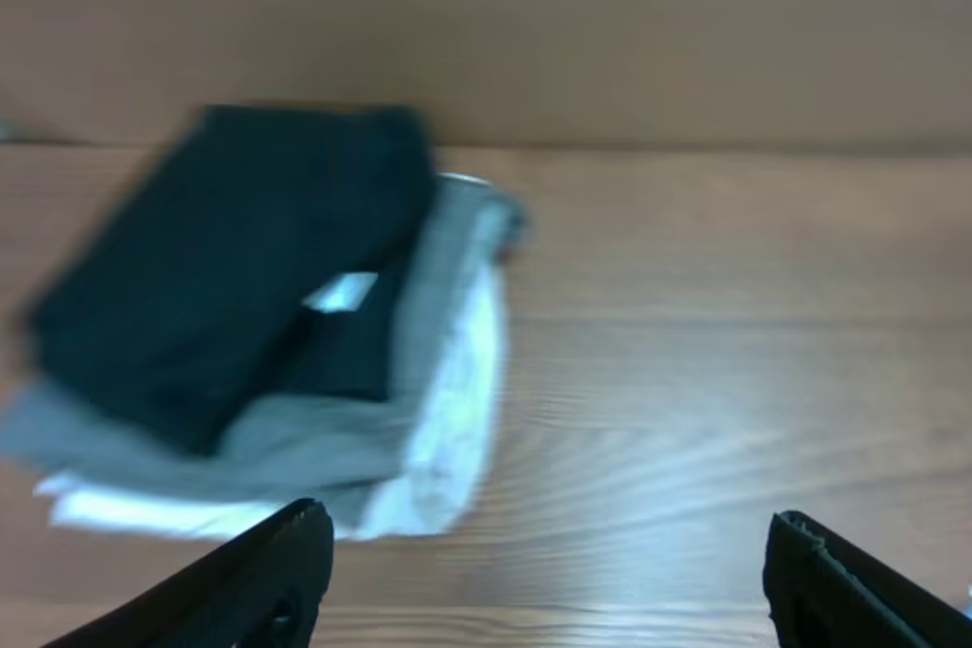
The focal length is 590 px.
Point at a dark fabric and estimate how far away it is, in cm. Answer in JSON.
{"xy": [281, 204], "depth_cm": 33.3}
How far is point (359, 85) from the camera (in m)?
0.455
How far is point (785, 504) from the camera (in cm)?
42.3
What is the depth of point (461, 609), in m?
0.396
